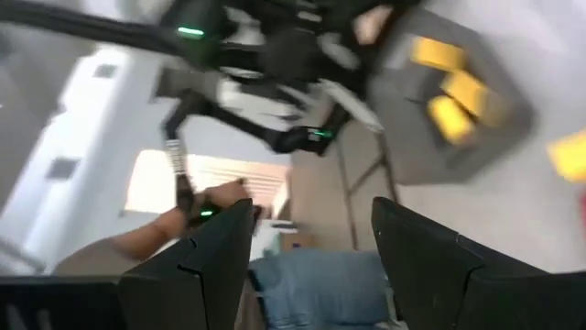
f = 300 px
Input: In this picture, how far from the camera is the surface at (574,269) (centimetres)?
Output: Along the camera's viewing axis, the surface at (574,269) is 25.8 centimetres out.
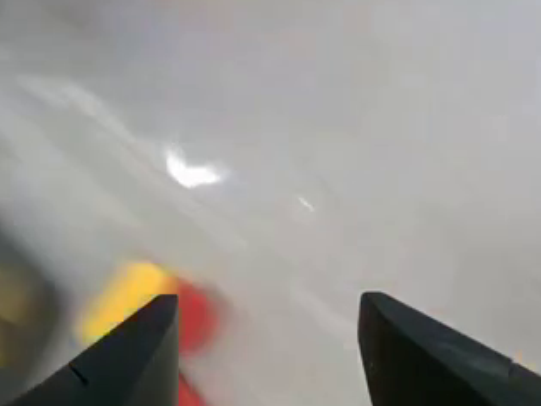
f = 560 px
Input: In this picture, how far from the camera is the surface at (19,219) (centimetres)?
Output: Along the camera's viewing axis, the surface at (19,219) is 45.4 centimetres out.
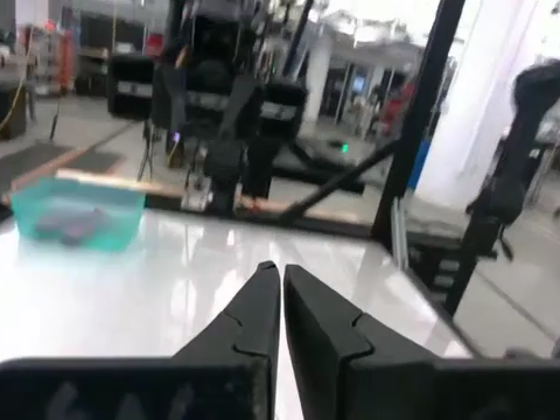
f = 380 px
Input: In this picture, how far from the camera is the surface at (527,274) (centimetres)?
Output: Along the camera's viewing axis, the surface at (527,274) is 263.2 centimetres out.
